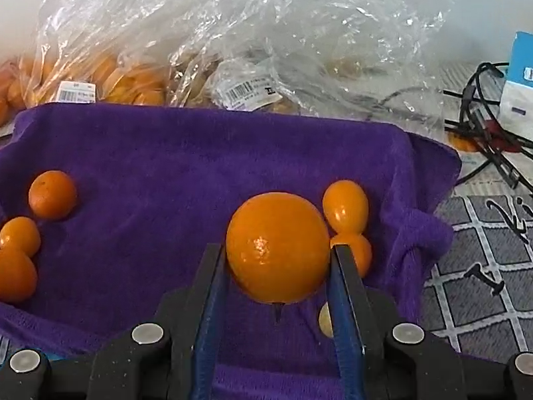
To move the purple towel at (160, 177) farther from the frame's centre, would a left or right pan of the camera help?
Answer:
right
Should a planner that only sees the left half of the picture be able to grasp the purple towel at (160, 177)?
Answer:
yes
